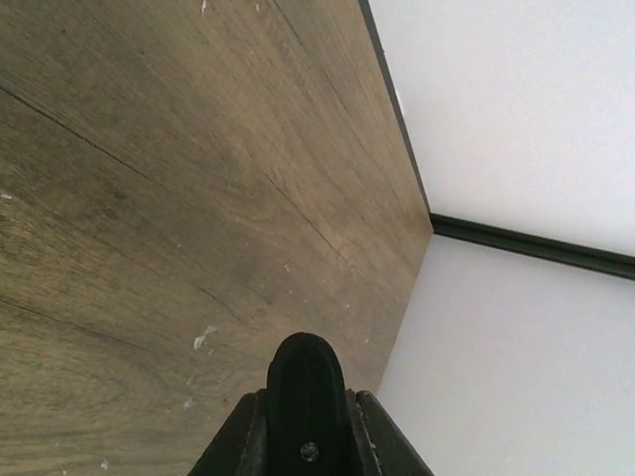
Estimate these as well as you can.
Input: Estimate the distance from the camera to the black frame rail located at (555, 249). Give it in millimeters.
Output: Roughly 745mm.
Input: Find the distance between pixel (82, 207) and the camera. Give it in millimeters.
Output: Roughly 193mm.
Input: Where along the depth axis is pixel (206, 72), counting from the camera? Give it in millimeters.
Output: Roughly 240mm.
Input: Would you say pixel (400, 110) sits under 400mm away from the camera?
Output: No.
Input: Let me know the depth of pixel (471, 5). Give it in millimeters.
Output: Roughly 388mm.
